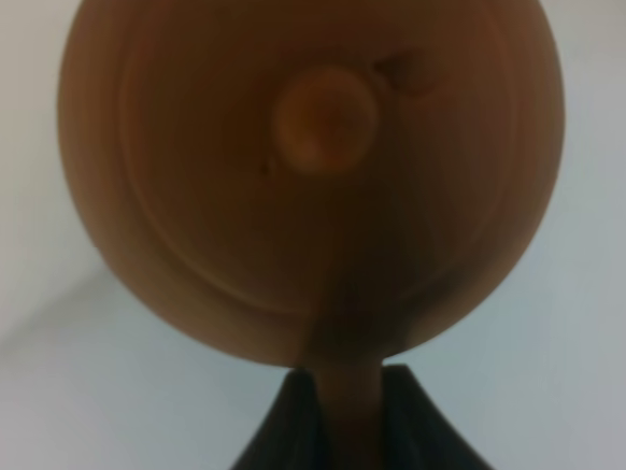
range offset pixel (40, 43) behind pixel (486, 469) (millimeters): 146
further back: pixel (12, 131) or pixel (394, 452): pixel (12, 131)
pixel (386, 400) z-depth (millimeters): 103
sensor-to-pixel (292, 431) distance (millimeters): 93
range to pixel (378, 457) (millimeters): 106
